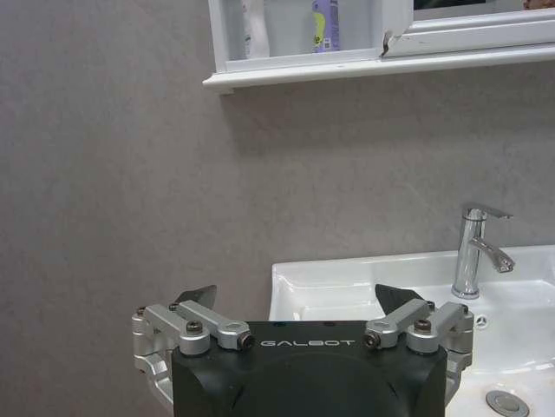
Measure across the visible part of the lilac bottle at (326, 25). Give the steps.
True span: about 4.0 cm
Edges: (315, 26), (338, 25)
Span in pixels = sqrt((338 - 315)^2 + (26 - 25)^2) = 23 px
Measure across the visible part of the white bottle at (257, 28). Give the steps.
True span: about 3.6 cm
Edges: (245, 29), (266, 28)
Span in pixels = sqrt((266 - 245)^2 + (29 - 28)^2) = 21 px
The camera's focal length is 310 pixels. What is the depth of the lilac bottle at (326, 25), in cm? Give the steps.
Depth = focal length * true span / span in pixels = 310 * 4.0 / 23 = 53.9 cm
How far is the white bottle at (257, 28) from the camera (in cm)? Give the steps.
Depth = focal length * true span / span in pixels = 310 * 3.6 / 21 = 53.1 cm
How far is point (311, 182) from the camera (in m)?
0.648
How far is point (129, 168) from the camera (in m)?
0.650
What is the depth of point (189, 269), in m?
0.706
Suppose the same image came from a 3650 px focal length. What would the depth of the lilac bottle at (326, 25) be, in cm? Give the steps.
Depth = focal length * true span / span in pixels = 3650 * 4.0 / 23 = 634.8 cm
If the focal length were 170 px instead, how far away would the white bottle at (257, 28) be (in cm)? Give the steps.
Depth = focal length * true span / span in pixels = 170 * 3.6 / 21 = 29.1 cm
